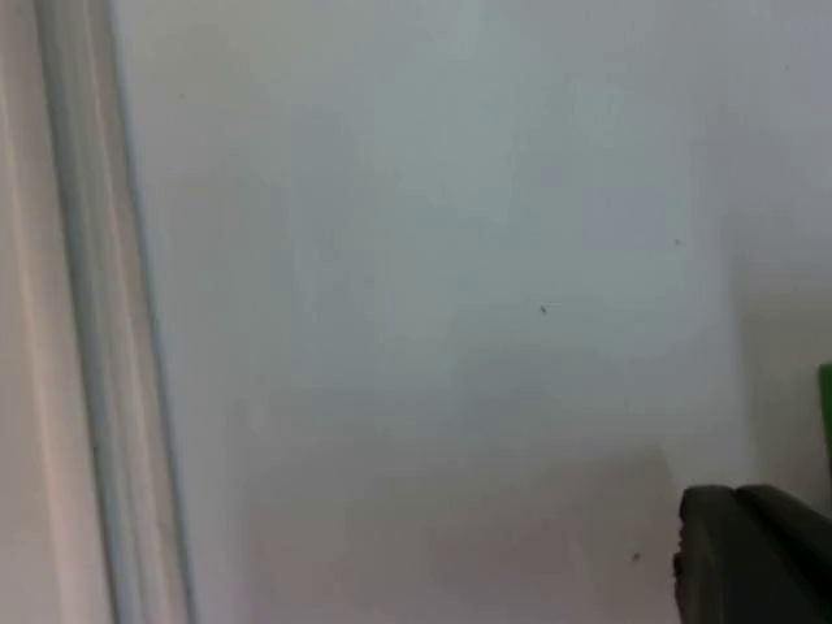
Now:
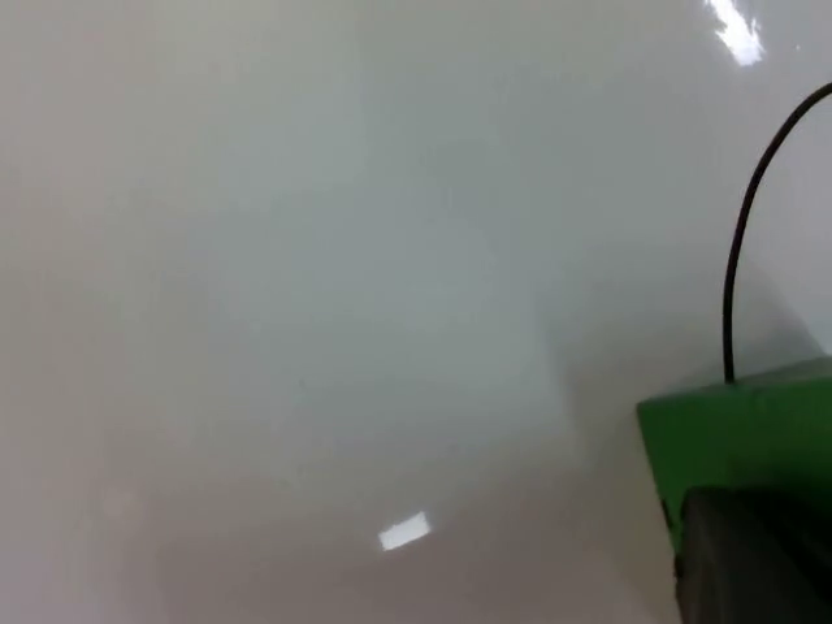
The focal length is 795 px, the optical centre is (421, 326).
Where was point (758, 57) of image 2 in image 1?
out of view
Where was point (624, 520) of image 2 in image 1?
out of view
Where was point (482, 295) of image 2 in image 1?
out of view
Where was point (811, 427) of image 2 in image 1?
out of view
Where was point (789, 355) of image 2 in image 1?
out of view
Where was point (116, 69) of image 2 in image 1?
out of view
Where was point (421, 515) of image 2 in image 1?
out of view
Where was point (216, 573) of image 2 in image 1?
out of view
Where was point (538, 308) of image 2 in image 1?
out of view
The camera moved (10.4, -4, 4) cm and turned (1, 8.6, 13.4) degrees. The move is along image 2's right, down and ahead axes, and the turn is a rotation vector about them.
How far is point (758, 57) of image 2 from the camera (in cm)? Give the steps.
In image 1: out of view, so can't triangulate
Estimated depth ~ 18.4 cm
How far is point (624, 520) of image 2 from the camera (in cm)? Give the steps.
In image 1: out of view, so can't triangulate
Estimated depth ~ 15.2 cm
